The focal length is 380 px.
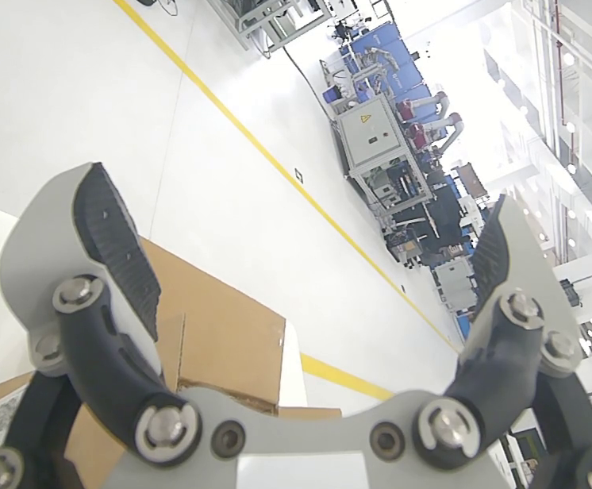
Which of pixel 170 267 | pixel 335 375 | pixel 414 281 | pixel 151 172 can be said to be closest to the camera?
pixel 170 267

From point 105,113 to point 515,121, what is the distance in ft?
26.800

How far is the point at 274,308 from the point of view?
2.207 m

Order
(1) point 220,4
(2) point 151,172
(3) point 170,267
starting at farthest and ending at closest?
1. (1) point 220,4
2. (2) point 151,172
3. (3) point 170,267

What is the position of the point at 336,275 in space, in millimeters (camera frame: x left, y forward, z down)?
(-342, 3265, 255)

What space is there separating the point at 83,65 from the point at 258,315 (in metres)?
1.517

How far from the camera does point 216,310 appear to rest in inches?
19.14

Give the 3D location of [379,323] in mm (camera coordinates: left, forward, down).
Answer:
(-814, 3825, 757)

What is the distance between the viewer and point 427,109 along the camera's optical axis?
5.096 m

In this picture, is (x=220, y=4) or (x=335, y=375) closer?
(x=335, y=375)

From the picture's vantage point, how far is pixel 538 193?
7.795 m

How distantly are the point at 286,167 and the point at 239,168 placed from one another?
81.6cm

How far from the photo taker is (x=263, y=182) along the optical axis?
2667 millimetres

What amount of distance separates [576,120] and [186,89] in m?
8.312

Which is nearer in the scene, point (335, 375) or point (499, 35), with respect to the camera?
point (335, 375)

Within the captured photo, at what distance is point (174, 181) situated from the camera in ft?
5.917

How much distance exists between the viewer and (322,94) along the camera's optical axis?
18.466 ft

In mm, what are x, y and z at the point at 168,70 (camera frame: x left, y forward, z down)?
(734, 2056, -984)

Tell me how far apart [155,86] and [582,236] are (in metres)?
9.174

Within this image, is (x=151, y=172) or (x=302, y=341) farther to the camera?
(x=302, y=341)

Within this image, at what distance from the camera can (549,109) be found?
7.046m

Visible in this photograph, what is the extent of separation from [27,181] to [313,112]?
13.320 ft

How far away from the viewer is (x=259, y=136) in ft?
9.446
